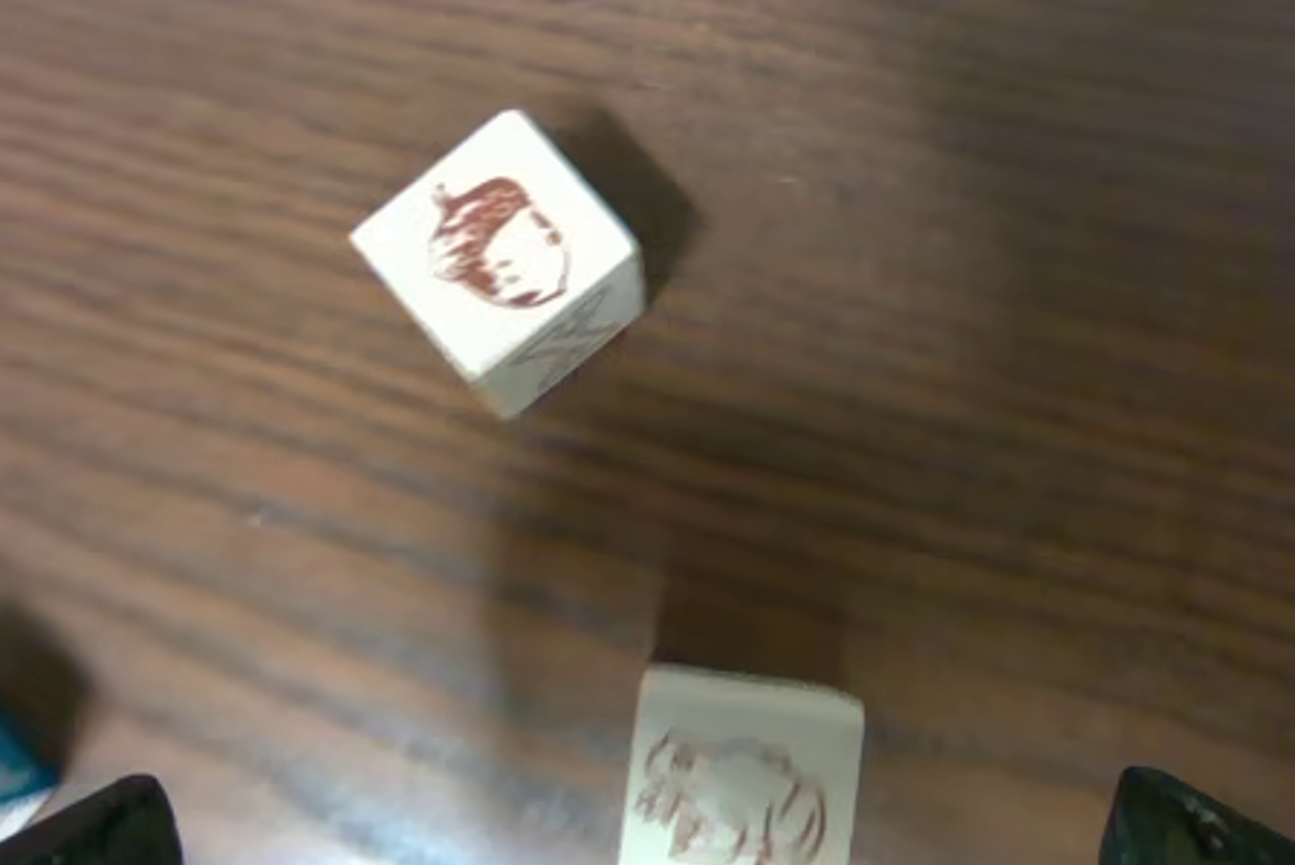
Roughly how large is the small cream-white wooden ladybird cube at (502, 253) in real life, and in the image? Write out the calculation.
Actual size ≈ 3.7 cm
Edges: (432, 168), (587, 355)
Apparent size = √((587 − 432)² + (355 − 168)²) = 243 px
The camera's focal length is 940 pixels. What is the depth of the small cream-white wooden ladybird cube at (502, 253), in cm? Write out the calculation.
Distance from the camera = focal length × actual size ÷ apparent size = 940 × 3.7 ÷ 243 = 14.3 cm
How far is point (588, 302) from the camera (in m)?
0.14
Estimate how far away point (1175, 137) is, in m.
0.16
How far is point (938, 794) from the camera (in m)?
0.15
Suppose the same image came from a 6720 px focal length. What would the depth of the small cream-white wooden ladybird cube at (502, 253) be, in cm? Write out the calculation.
Distance from the camera = focal length × actual size ÷ apparent size = 6720 × 3.7 ÷ 243 = 102.3 cm
